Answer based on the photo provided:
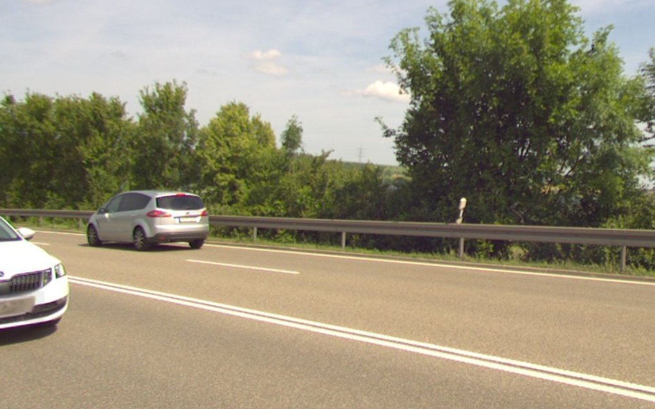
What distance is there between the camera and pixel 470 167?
17.7 metres

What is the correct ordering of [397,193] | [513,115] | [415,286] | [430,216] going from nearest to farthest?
[415,286] → [513,115] → [430,216] → [397,193]

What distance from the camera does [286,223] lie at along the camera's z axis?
19708 millimetres

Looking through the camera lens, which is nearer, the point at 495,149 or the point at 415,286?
the point at 415,286

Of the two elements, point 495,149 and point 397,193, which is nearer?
point 495,149

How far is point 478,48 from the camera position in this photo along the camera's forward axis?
53.5 ft

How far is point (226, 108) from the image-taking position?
105ft

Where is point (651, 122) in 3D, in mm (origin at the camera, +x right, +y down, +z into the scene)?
(7346, -1805, 14285)

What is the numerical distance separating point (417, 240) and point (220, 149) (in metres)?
13.9

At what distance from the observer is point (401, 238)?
19.1m

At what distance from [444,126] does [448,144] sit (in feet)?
2.03

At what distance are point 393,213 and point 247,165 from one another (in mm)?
12065

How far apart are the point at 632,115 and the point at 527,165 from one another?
307 cm

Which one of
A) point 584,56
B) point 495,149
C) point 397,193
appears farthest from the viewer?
point 397,193

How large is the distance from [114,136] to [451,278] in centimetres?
2836

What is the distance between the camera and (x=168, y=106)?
30981 mm

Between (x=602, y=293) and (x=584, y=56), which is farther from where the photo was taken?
(x=584, y=56)

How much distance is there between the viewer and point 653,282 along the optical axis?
11.0m

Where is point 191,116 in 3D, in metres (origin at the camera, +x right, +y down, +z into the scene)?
(-6.18, -3.99, 32.47)

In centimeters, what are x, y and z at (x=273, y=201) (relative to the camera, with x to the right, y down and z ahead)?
(-184, -11, 2430)

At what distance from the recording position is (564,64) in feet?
49.0

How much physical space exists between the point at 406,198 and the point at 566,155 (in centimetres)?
473

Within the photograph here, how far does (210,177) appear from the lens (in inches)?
1173
